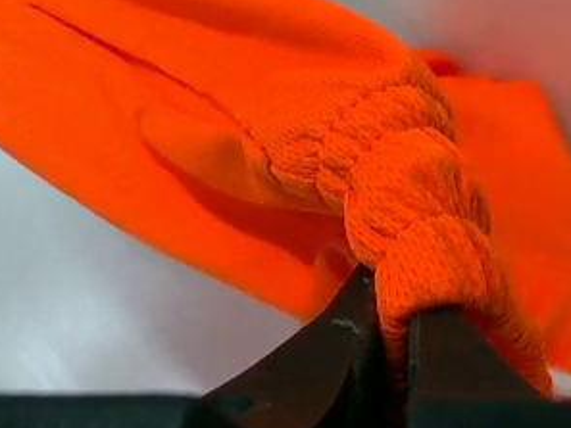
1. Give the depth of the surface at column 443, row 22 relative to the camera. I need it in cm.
58.8 cm
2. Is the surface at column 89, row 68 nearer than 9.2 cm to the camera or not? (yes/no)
no
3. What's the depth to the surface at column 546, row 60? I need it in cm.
52.0 cm
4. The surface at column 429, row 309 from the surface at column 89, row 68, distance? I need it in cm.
13.6 cm
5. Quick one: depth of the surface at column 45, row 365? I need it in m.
0.577 m
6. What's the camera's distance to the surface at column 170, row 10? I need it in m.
0.198 m
